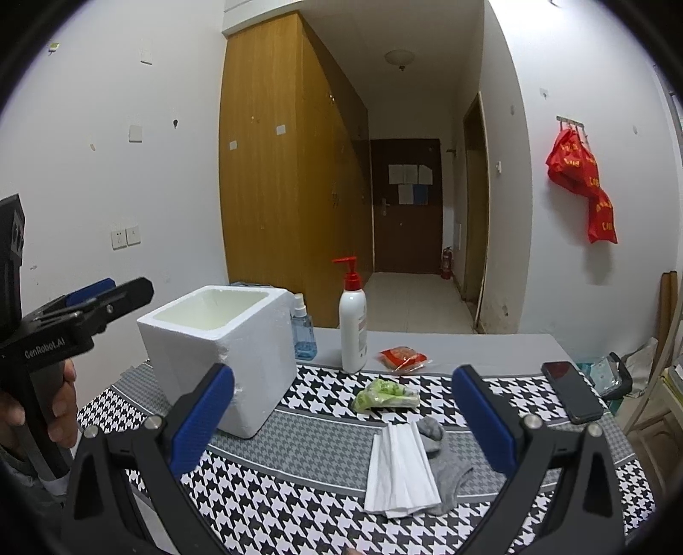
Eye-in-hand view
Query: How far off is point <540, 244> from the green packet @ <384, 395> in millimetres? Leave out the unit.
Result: 1241
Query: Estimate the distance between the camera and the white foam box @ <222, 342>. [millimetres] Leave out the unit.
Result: 255
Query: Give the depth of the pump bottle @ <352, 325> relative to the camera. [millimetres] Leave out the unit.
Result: 422
